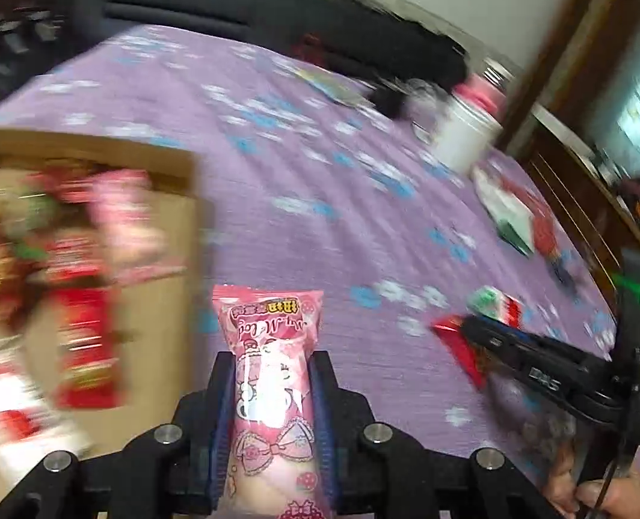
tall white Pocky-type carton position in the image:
not in this picture
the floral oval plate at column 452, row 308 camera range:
not in frame
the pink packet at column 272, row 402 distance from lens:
0.11 m
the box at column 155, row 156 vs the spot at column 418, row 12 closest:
the box at column 155, row 156
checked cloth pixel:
not in frame
